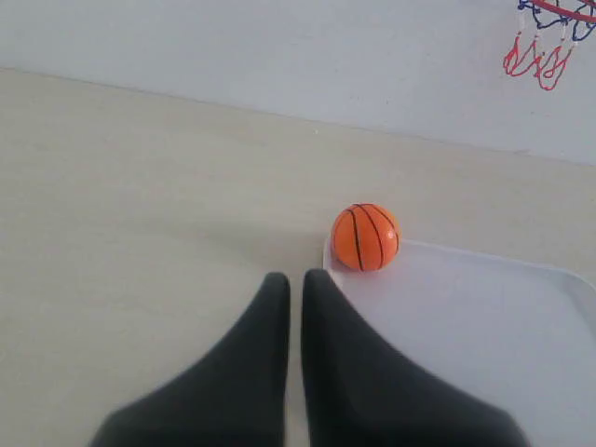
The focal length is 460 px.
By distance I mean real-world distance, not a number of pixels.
Distance from point x=228, y=158 to point x=296, y=105?
Answer: 16.8 cm
whats closer to the camera point x=450, y=271 or point x=502, y=77
Answer: point x=450, y=271
Which is nearer to the camera, would you say: point x=535, y=136 or point x=228, y=158?
Answer: point x=228, y=158
Please compute the straight-line distance between point x=301, y=223 and point x=113, y=355.
Answer: 21.3 cm
please estimate depth for point x=113, y=355
Answer: 30.5 cm
Could you estimate how far point x=296, y=105 is from the camera?
Answer: 66.1 cm
Say the depth of point x=301, y=223.
Answer: 45.8 cm
